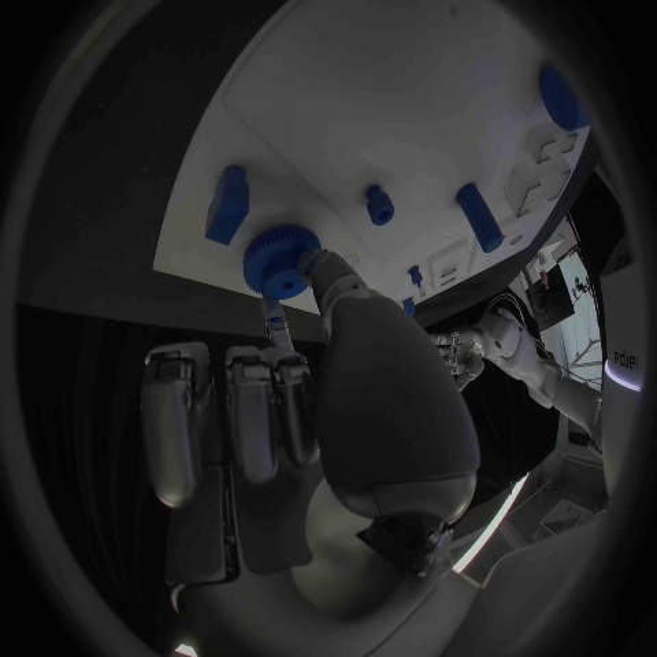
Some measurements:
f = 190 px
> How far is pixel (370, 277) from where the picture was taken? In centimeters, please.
20.7 centimeters.
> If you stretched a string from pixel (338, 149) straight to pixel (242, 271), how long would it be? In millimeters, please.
Close to 111 millimeters.
